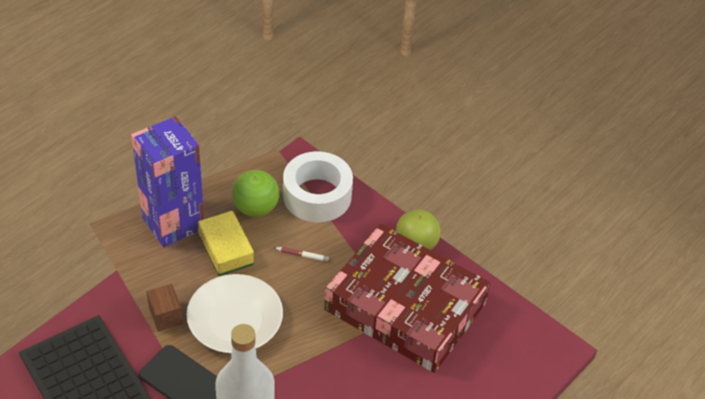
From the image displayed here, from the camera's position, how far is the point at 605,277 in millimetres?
2765

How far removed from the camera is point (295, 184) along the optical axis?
6.375ft

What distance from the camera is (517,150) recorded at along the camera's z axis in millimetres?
3016

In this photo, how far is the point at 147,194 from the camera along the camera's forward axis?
1854 mm

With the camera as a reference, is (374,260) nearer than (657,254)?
Yes

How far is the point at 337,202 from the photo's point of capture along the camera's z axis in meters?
1.93

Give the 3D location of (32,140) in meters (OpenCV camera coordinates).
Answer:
(-0.800, -0.149, 2.958)

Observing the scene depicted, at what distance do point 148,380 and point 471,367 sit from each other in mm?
483

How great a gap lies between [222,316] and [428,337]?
0.32 metres

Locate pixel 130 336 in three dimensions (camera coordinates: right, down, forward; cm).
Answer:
(-33.6, 20.7, 179.4)

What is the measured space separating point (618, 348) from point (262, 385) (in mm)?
1335

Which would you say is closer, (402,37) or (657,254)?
(657,254)

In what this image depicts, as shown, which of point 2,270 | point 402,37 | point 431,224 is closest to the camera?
point 431,224

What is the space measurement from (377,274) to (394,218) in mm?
178

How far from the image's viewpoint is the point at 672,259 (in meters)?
2.81

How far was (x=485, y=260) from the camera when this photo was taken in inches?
109.45

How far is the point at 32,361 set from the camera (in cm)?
173.7

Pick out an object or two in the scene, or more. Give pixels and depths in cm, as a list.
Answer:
- box (169, 179): 179.8 cm
- phone (179, 376): 174.2 cm
